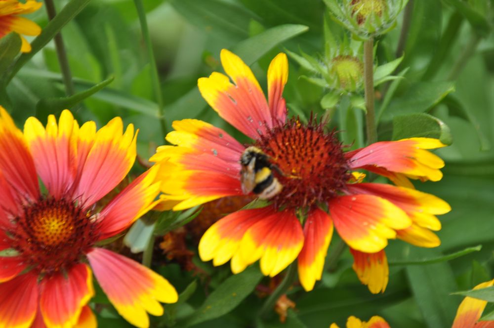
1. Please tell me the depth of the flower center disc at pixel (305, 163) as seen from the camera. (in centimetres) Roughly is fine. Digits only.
31
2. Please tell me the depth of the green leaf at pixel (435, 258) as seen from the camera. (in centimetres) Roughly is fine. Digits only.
30
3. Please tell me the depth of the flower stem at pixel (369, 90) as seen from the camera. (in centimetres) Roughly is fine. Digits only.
30
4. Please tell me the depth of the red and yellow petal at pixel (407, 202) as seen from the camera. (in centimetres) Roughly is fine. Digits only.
29
